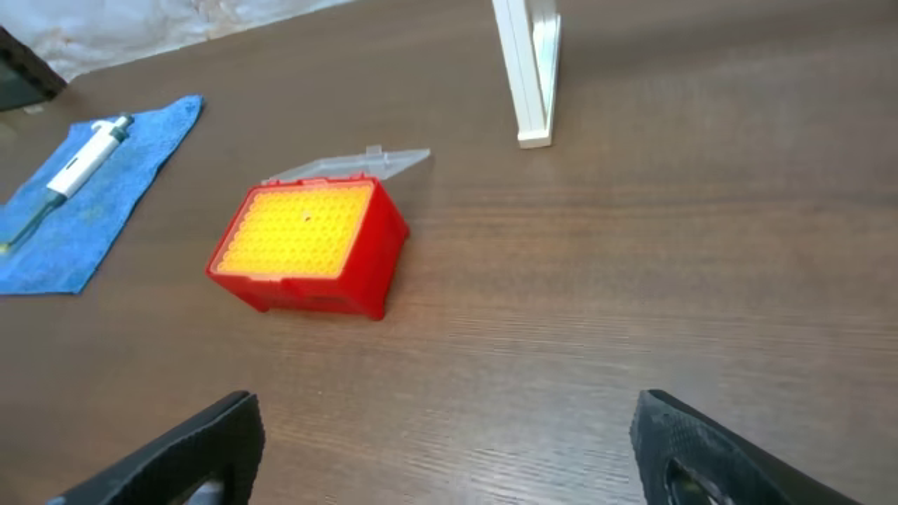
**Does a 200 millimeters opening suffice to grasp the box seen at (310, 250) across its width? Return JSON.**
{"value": true}

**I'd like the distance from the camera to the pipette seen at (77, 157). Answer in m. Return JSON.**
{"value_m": 0.631}

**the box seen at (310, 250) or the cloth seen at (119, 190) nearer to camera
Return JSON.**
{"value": "box"}

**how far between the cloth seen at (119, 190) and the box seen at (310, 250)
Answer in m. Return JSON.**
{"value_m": 0.427}

